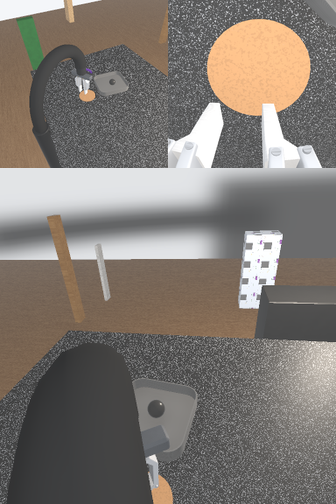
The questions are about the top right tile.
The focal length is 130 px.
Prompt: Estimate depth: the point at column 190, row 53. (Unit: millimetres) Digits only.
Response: 118

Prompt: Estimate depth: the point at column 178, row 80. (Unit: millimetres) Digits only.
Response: 132

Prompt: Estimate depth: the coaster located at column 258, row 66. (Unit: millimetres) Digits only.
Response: 119

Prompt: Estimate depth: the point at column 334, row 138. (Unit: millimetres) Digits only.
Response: 179

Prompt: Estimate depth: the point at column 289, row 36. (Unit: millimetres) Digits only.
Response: 106

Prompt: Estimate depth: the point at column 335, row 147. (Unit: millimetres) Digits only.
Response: 193

